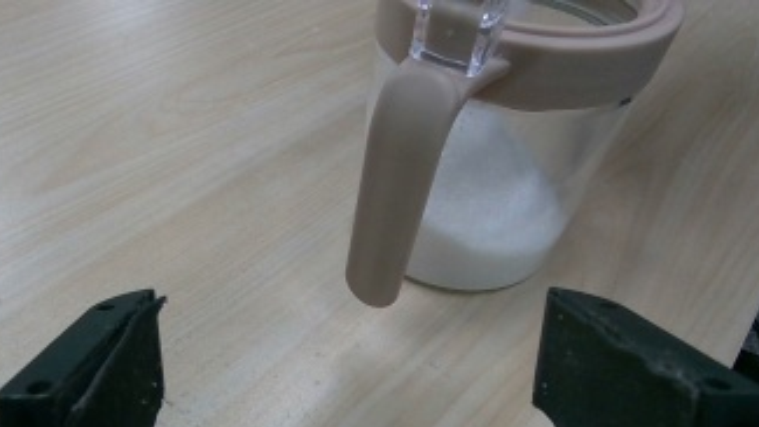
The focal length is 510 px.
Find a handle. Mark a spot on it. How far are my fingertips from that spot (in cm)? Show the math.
Where the fingertips would meet: pixel (354, 313), depth ~ 11.4 cm
Handle: pixel (426, 92), depth ~ 10.9 cm
Ahead = object depth - fingertip depth = 10.9 - 11.4 = -0.5 cm
Right of the fingertips ~ 1.5 cm
Down from the fingertips ~ -4.8 cm
Straight-line distance = sqrt(ahead**2 + right**2 + down**2) = sqrt((-0.5)**2 + 1.5**2 + (-4.8)**2) = 5.1 cm
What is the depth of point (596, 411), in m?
0.079
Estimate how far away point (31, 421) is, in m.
0.064
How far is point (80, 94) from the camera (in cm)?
26.4
